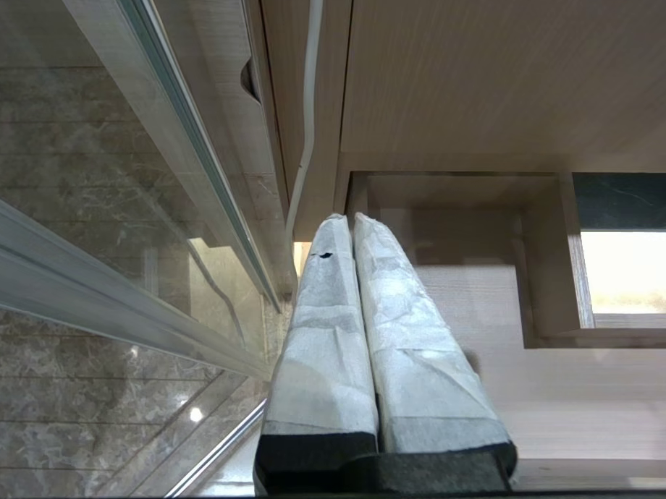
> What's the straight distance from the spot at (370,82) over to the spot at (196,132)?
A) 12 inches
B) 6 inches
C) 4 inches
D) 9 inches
B) 6 inches
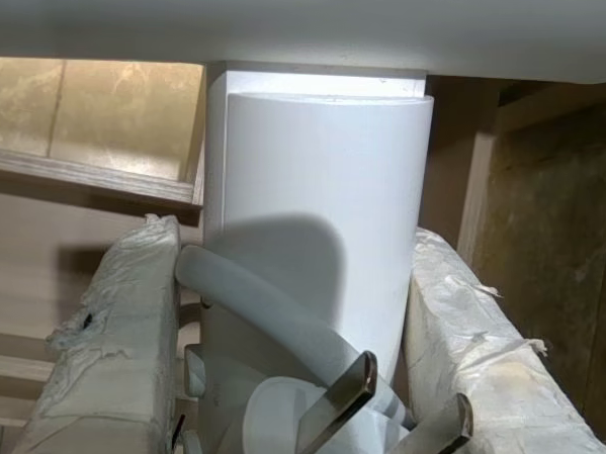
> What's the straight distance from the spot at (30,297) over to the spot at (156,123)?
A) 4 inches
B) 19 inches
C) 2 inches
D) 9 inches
D) 9 inches
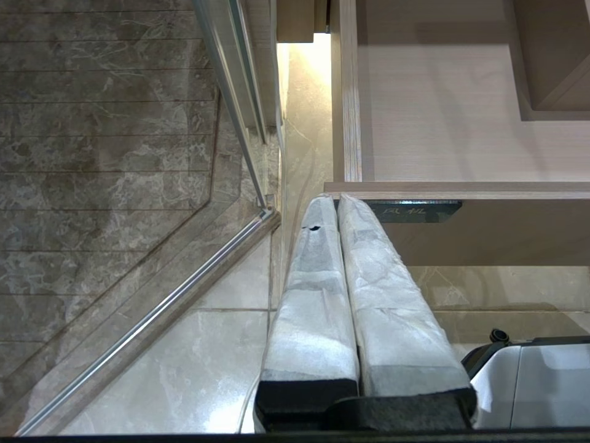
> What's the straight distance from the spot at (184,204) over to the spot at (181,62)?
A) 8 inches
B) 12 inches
B) 12 inches
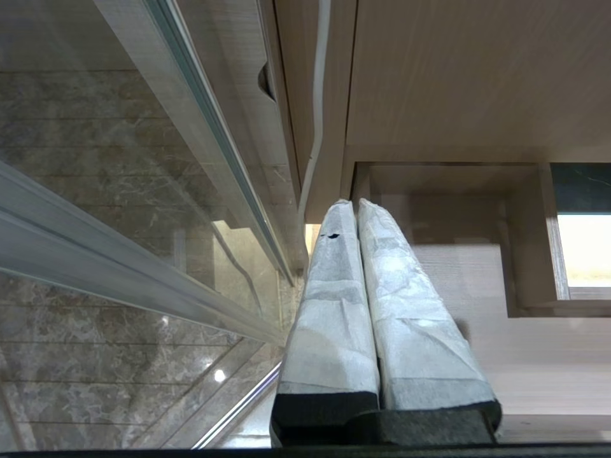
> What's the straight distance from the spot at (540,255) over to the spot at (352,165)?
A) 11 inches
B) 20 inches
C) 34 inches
A) 11 inches
